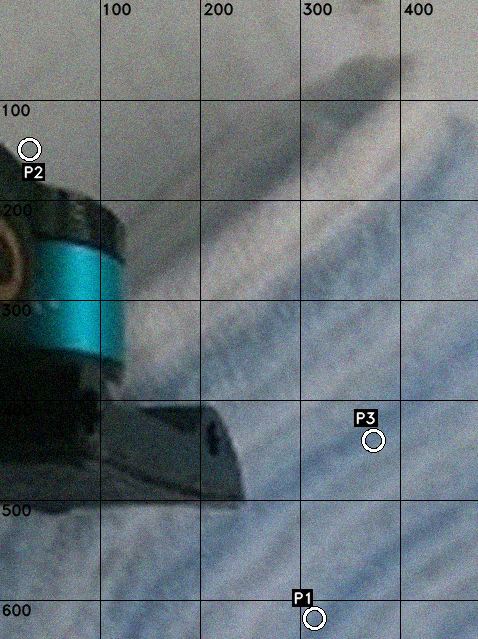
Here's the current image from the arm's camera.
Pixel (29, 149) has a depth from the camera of 121 mm.
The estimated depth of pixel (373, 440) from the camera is 120 mm.
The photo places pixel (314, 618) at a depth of 125 mm.
